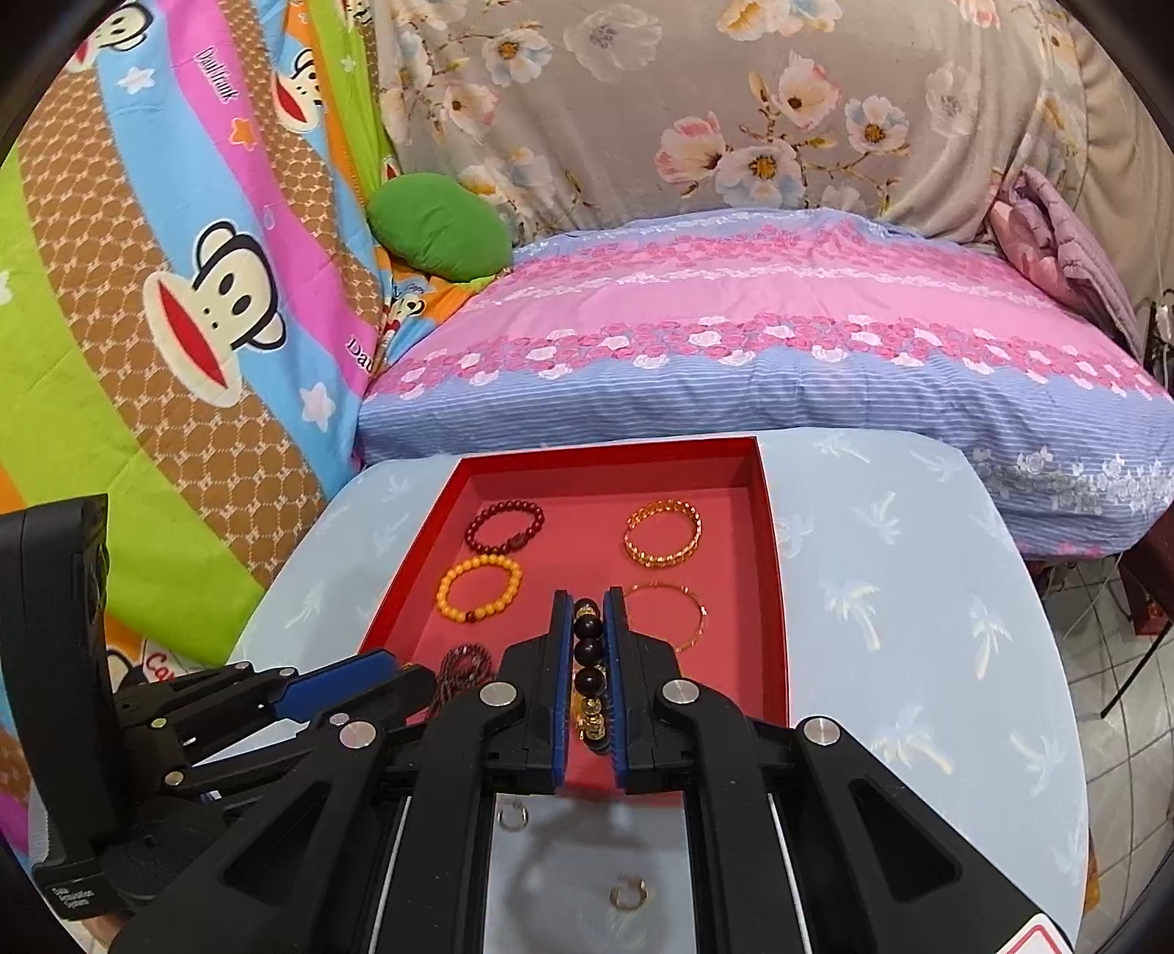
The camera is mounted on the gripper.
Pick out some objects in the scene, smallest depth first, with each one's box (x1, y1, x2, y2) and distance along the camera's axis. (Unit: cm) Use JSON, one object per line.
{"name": "red tray", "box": [362, 437, 789, 793], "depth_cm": 37.0}
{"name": "pink floral bed sheet", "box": [359, 210, 1174, 556], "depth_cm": 50.5}
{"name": "green pillow", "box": [367, 172, 512, 283], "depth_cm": 76.8}

